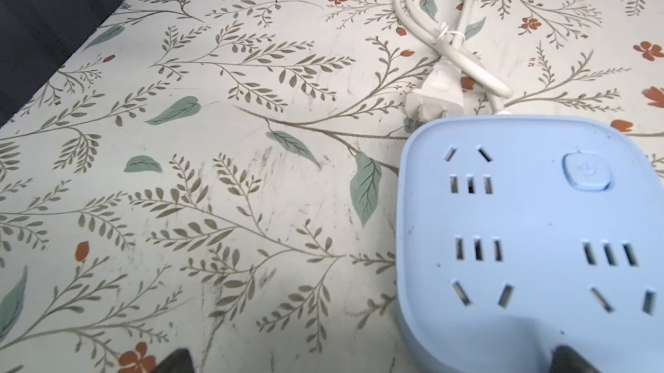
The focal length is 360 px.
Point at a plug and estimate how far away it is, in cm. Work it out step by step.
Pixel: (435, 101)
Edges: (409, 93), (460, 88)
Span in pixels = sqrt((460 - 409)^2 + (93 - 88)^2) = 51 px
Real span: about 2.8 cm
Distance = focal length * real span / span in pixels = 360 * 2.8 / 51 = 19.8 cm
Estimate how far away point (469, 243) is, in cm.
12.4
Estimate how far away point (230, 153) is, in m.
0.196
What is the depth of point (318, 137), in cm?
19.8
